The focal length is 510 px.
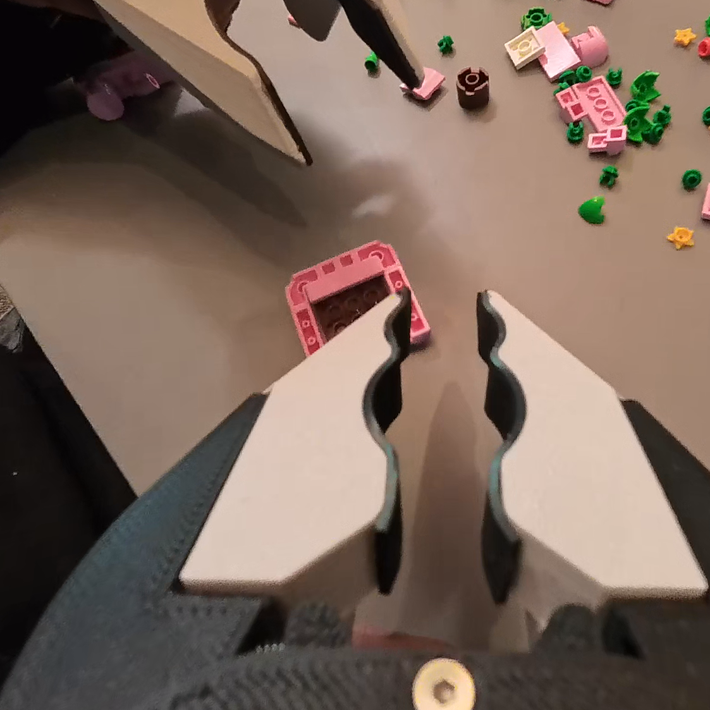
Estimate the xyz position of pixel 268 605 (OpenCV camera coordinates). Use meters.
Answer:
(-0.009, 0.030, 0.066)

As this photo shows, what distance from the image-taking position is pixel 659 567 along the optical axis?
60mm

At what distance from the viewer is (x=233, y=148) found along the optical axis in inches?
10.60

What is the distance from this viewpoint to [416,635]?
6.58 inches

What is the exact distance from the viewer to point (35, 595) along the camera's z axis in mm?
186

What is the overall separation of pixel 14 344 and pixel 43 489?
0.328 ft

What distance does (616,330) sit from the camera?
0.182 m

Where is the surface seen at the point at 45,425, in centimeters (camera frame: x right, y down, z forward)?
(-12.2, 2.8, 23.8)

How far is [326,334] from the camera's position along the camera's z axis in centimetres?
20.9

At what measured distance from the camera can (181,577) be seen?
0.070 metres

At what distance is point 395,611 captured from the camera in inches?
6.75

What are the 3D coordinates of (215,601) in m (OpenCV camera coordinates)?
(-0.016, 0.030, 0.067)

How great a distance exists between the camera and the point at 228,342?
22.8cm
